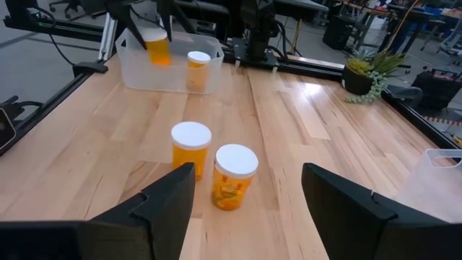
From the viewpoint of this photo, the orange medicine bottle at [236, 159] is 24 centimetres away.
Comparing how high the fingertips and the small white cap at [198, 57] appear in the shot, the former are lower.
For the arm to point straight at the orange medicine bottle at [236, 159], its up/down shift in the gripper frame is 6 centimetres down.
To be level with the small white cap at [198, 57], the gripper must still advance 37 centimetres.
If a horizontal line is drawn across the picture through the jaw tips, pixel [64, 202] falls below it.
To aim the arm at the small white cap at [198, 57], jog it 7 centimetres left and 3 centimetres up.
